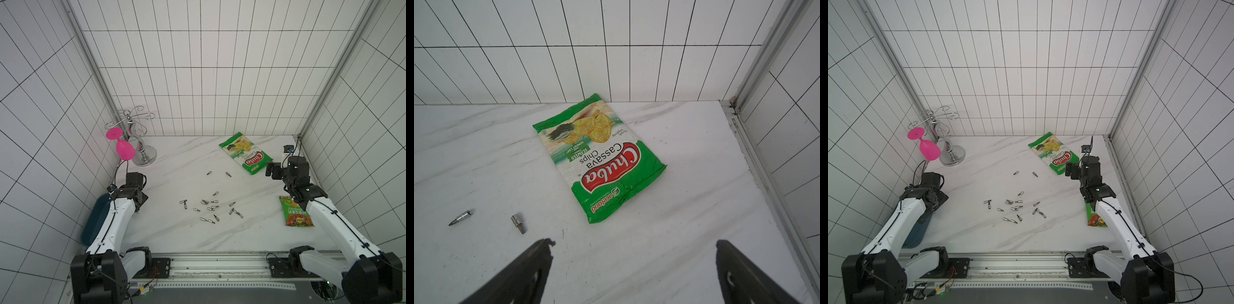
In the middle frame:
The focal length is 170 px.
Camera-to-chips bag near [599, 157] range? 36.9 centimeters.
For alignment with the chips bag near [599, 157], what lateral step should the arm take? Left by 7.8 centimeters.
